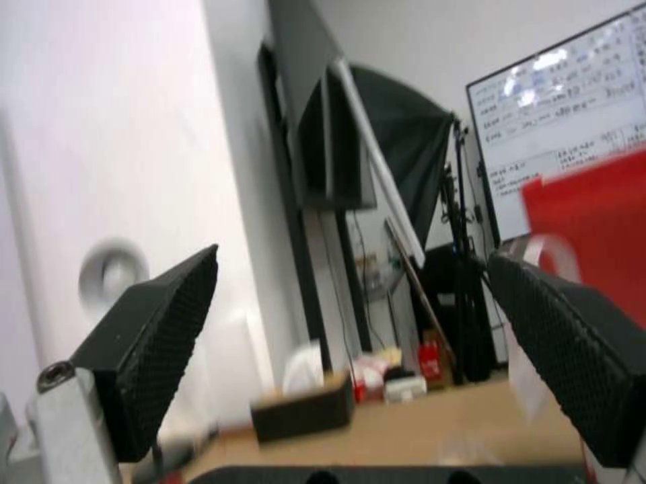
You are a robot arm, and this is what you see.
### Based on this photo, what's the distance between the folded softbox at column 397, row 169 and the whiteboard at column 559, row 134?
~164 cm.

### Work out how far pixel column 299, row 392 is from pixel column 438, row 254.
~222 cm.

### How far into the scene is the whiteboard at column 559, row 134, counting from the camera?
~219 cm.

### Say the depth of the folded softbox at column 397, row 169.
~127 cm.

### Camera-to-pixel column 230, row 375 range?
~87 cm.

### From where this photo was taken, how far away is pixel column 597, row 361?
~7 cm.

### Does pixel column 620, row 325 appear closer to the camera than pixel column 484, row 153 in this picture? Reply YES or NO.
YES.

